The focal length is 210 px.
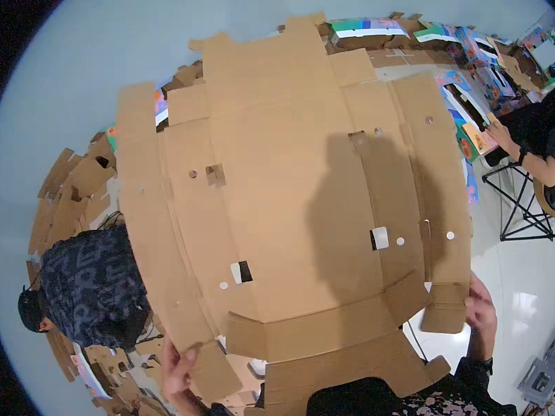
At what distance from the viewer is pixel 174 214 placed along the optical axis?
330 mm

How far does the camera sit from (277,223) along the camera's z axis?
1.210 feet

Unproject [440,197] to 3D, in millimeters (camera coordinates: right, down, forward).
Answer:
(270, -22, 282)

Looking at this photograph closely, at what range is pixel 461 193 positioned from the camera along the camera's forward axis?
0.823 feet

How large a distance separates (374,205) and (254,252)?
0.228m

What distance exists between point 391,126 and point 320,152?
136mm

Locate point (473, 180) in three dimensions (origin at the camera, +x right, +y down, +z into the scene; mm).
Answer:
(936, -153, 698)

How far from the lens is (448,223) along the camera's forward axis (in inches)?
10.80

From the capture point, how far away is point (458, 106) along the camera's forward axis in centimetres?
54.3

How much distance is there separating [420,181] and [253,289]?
354mm

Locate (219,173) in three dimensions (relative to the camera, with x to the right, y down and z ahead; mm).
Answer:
(-101, -60, 358)

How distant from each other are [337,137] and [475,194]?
918 mm

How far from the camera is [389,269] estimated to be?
1.119 ft

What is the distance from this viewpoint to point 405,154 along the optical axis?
1.013 feet

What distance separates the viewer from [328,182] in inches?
14.20

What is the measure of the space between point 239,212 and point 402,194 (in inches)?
11.24

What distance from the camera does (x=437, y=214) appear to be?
288 millimetres

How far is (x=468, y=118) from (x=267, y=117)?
2.568 ft
